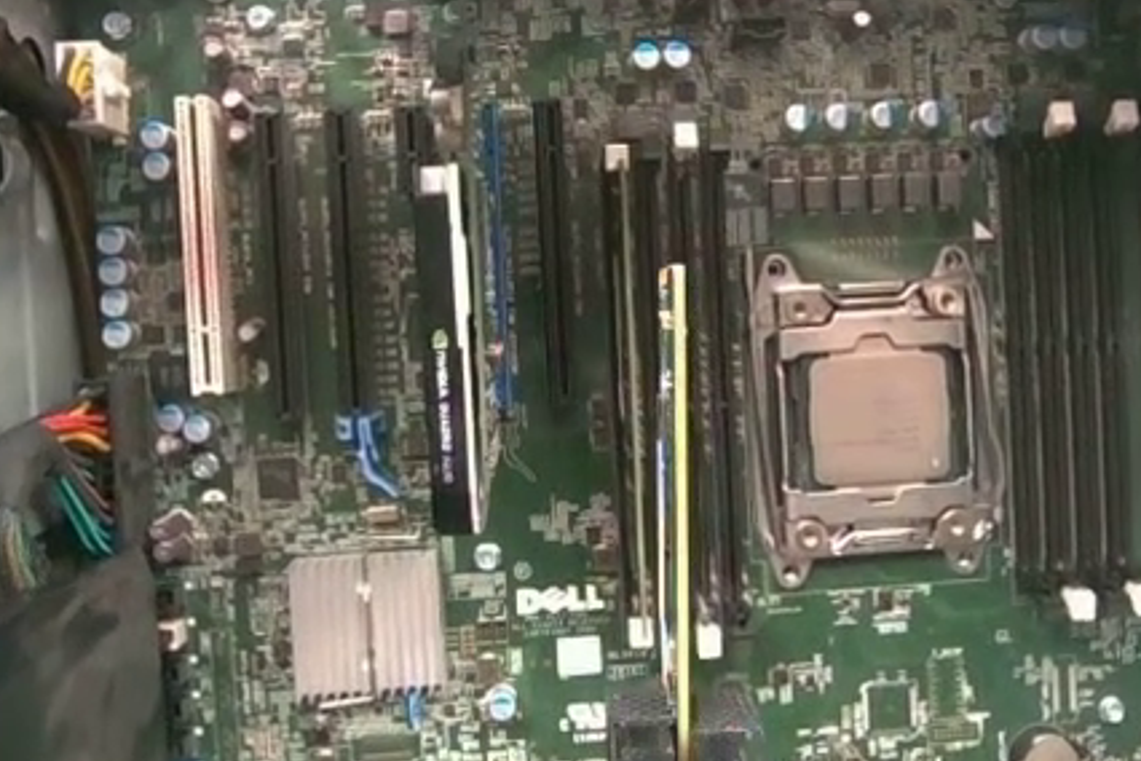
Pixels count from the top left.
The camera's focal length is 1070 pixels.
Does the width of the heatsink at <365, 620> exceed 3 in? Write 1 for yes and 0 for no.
0
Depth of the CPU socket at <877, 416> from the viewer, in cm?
32 cm, roughly.
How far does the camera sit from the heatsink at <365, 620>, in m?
The depth is 0.31 m.
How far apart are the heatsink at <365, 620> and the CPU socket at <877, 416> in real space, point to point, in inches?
6 in
